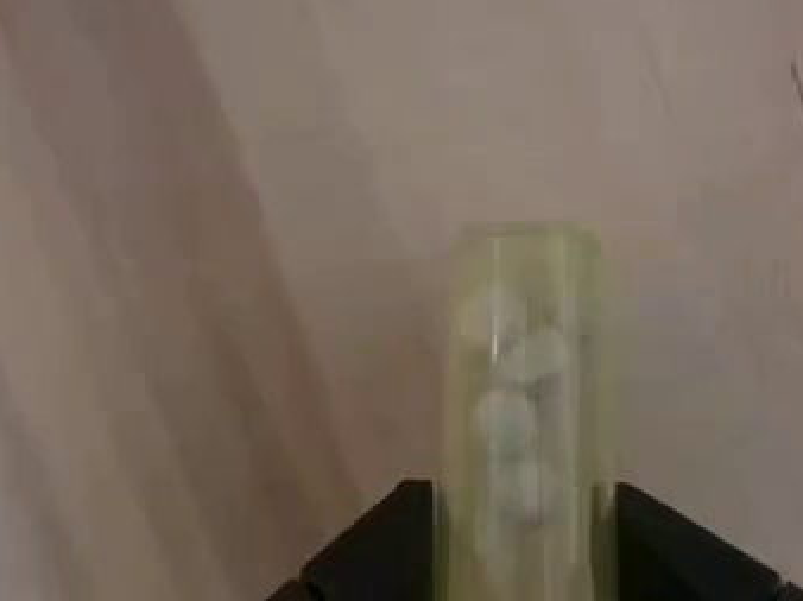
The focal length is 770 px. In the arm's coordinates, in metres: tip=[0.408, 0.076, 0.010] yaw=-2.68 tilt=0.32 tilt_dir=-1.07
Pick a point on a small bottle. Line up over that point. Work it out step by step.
Small bottle: pixel (521, 466)
Where the gripper would land: (525, 523)
Gap right in the picture: about -0.002 m
Gap up in the picture: about 0.010 m
Picture right, in the arm's axes = (cos(yaw), sin(yaw)) = (cos(-2.68), sin(-2.68)) = (-0.895, -0.445)
Picture up, in the arm's axes = (-sin(yaw), cos(yaw)) = (0.445, -0.895)
Move = gap right * picture right + gap up * picture up = -0.002 * (-0.895, -0.445) + 0.010 * (0.445, -0.895) = (0.006, -0.008) m
Target = tip + move = (0.408, 0.076) + (0.006, -0.008) = (0.414, 0.068) m
Length of the move = sqrt(0.006^2 + (-0.008)^2) = 0.010 m
Already lined up (within 0.02 m)? 0.010 < 0.02, so yes
